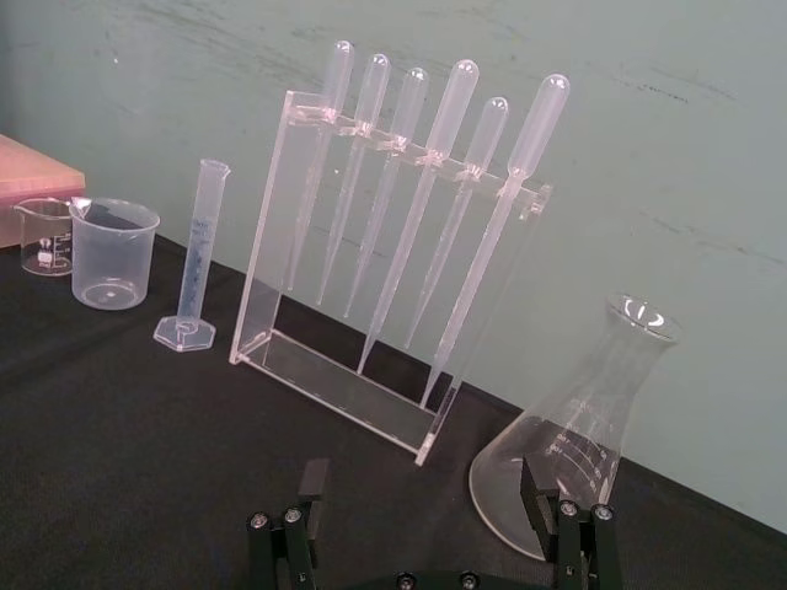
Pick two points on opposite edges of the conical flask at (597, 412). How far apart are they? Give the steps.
Physical size ≈ 15.7 cm
Opposite edges: (496, 533), (673, 322)
Size in the image = √((673 − 496)² + (533 − 322)²) = 275 px
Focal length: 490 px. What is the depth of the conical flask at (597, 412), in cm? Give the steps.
Distance = focal length × physical size ÷ size in the image = 490 × 15.7 ÷ 275 = 28.0 cm
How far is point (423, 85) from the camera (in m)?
0.26
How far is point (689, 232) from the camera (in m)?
0.55
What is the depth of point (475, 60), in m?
0.57
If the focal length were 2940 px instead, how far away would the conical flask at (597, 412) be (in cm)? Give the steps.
Distance = focal length × physical size ÷ size in the image = 2940 × 15.7 ÷ 275 = 167.8 cm
